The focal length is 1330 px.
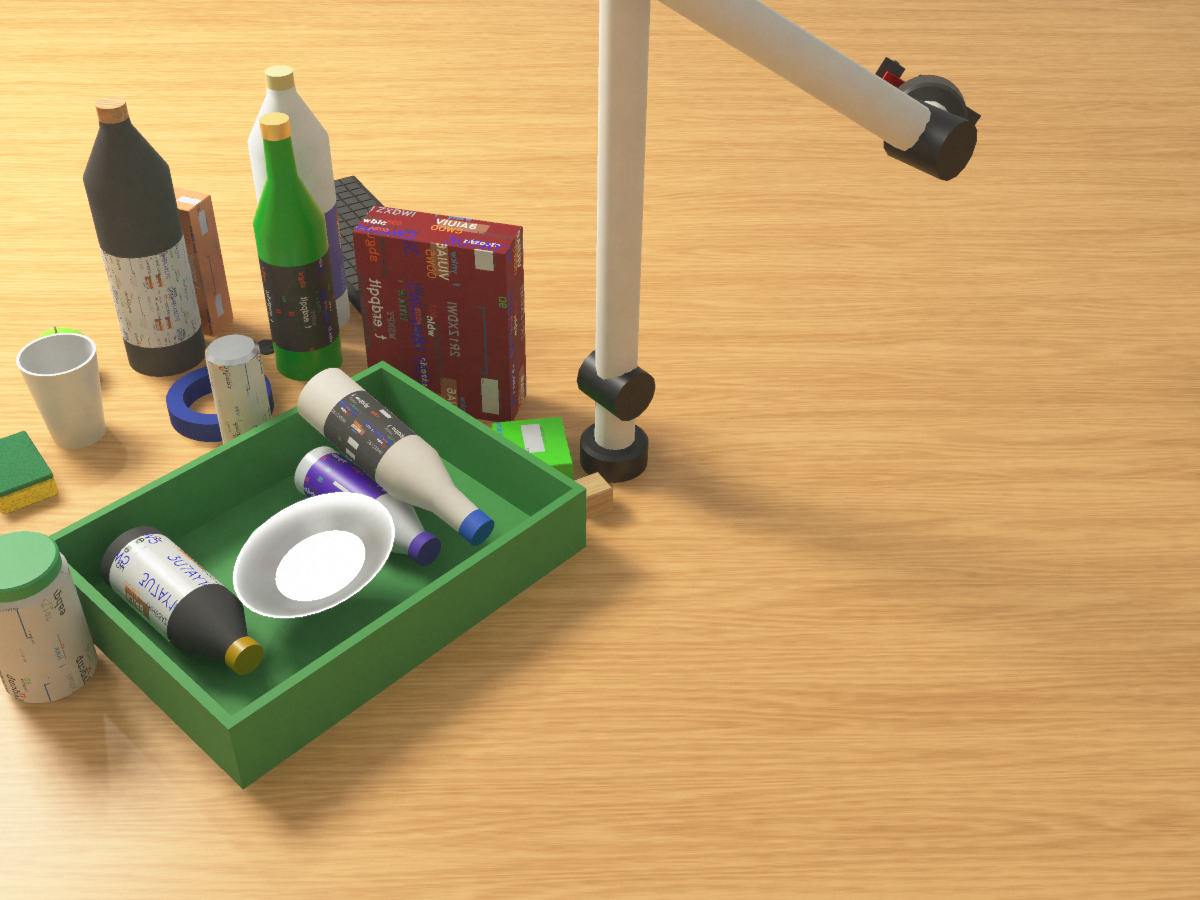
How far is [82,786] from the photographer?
1.069 metres

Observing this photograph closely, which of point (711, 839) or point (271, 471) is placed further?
point (271, 471)

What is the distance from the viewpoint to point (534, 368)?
153.2 centimetres

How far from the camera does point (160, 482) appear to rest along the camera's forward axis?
1.249 m

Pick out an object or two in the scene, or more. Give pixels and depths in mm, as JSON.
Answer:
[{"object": "bottle", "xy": [180, 599], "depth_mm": 1141}, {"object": "box", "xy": [446, 305], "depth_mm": 1371}]

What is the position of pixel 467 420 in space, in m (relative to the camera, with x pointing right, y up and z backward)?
(-0.133, 0.030, -1.331)

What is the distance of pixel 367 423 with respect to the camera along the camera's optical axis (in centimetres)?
125.6

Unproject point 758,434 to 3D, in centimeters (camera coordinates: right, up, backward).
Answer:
(17.3, 1.7, -144.2)

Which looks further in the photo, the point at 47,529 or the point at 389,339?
the point at 389,339

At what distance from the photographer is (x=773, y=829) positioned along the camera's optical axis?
104.7cm

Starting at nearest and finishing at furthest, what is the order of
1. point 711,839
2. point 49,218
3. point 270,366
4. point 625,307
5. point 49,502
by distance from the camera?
point 711,839, point 625,307, point 49,502, point 270,366, point 49,218

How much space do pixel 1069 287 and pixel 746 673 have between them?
80.7cm

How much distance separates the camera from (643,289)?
1.670m

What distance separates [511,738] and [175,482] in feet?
1.369

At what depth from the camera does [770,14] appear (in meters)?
1.086

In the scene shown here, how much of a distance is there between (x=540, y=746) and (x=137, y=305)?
69.9 cm

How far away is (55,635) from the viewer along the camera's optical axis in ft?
3.590

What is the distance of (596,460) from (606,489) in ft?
0.160
